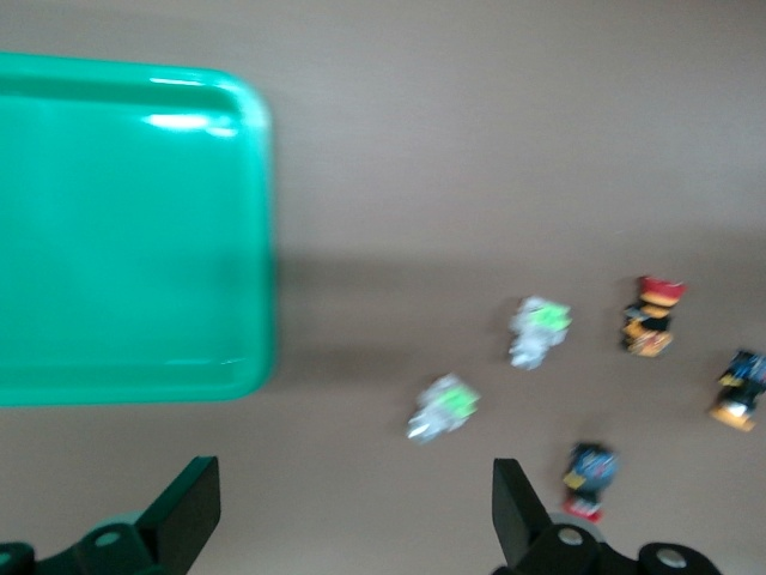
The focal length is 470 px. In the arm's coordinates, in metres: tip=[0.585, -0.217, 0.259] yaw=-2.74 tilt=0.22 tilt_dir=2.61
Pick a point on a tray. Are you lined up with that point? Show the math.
Tray: at (121, 229)
Where the gripper would land: (336, 286)
Offset right in the image ≈ -0.176 m
Offset up in the image ≈ 0.059 m
Image right, in the arm's axes = (cos(yaw), sin(yaw)) = (cos(-2.74), sin(-2.74)) = (-0.920, -0.391)
Image up, in the arm's axes = (-sin(yaw), cos(yaw)) = (0.391, -0.920)
Move = offset right × image right + offset up × image up = -0.176 × (-0.920, -0.391) + 0.059 × (0.391, -0.920) = (0.185, 0.015) m
New position = tip + move = (0.585, -0.217) + (0.185, 0.015) = (0.770, -0.202) m
Distance to move = √(0.185² + 0.015²) = 0.186 m
Lined up (within 0.02 m)? 0.186 ≥ 0.02, so no
